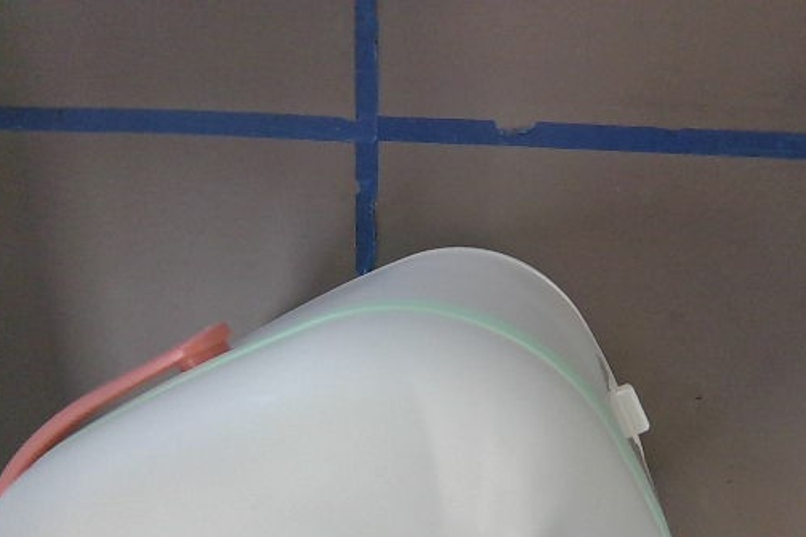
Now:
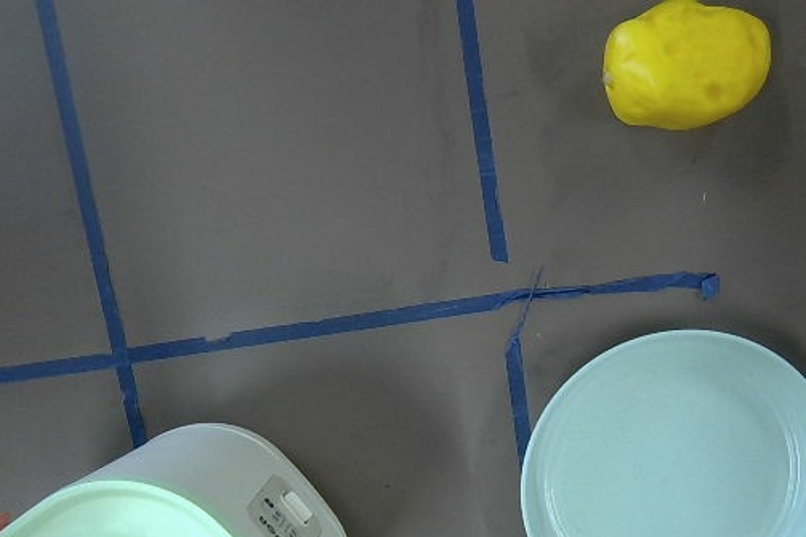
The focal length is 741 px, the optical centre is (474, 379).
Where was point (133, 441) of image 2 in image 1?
[357, 257]
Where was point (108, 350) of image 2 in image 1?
[349, 113]
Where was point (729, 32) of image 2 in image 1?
out of view
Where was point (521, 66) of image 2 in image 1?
out of view
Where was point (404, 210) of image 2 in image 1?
out of view
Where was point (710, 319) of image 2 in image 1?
out of view
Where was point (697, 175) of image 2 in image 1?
out of view
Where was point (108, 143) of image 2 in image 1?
out of view
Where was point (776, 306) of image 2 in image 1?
out of view
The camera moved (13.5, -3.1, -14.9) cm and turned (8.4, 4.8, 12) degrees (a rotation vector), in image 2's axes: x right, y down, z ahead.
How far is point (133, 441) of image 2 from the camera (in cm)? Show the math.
In image 1: (357, 257)
Lens distortion: small
Without the rotation = (357, 257) rotated by (-8.4, -4.8, -12) degrees = (283, 398)
Disparity in x = 283 − 133 = 150 px
Pixels from centre = 283 − 474 = -191 px
Depth = (focal length × move right − pixels from centre × move ahead) ÷ disparity = (741 × 13.5 − (-191) × (-14.9)) ÷ 150 = (10003.5 − 2845.9) ÷ 150 = 7157.6 ÷ 150 = 47.7 cm
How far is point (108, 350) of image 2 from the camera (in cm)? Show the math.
In image 1: (349, 113)
Lens distortion: small
Without the rotation = (349, 113) rotated by (-8.4, -4.8, -12) degrees = (250, 263)
Disparity in x = 250 − 108 = 142 px
Pixels from centre = 250 − 474 = -224 px
Depth = (focal length × move right − pixels from centre × move ahead) ÷ disparity = (741 × 13.5 − (-224) × (-14.9)) ÷ 142 = (10003.5 − 3337.6) ÷ 142 = 6665.9 ÷ 142 = 46.9 cm
